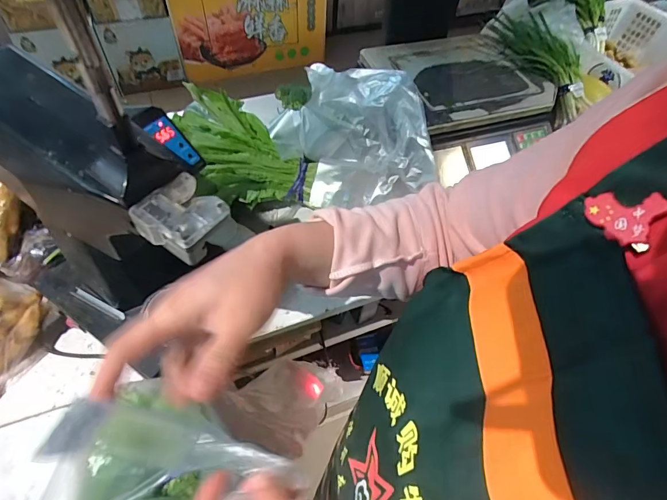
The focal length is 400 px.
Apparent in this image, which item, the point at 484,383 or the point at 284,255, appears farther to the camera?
the point at 284,255

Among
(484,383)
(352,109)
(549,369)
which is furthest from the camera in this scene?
(352,109)

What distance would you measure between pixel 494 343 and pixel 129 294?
1.582 ft

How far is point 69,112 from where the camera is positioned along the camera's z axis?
36.3 cm

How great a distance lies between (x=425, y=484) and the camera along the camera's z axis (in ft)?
0.74

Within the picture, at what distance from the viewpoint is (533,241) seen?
222 mm

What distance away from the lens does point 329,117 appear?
764mm

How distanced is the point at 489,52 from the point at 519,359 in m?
0.82

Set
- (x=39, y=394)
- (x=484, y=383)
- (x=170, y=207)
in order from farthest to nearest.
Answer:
(x=39, y=394), (x=170, y=207), (x=484, y=383)

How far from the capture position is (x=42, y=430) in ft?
1.71

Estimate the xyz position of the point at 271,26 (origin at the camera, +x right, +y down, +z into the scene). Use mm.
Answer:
(-343, -1247, 2206)

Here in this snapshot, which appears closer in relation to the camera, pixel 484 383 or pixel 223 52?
pixel 484 383

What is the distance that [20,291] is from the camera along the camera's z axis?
0.59m

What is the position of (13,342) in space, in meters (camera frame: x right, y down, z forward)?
(-0.441, 0.128, 0.547)

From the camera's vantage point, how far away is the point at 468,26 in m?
2.30

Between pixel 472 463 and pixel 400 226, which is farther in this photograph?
pixel 400 226

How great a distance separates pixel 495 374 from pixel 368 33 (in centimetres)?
270.0

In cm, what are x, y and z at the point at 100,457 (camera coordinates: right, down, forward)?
(-20.8, 18.5, 35.3)

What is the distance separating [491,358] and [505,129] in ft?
2.14

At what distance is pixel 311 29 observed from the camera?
7.993 feet

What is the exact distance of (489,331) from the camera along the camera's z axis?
234 millimetres

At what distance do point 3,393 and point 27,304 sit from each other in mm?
123

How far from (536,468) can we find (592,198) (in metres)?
0.13
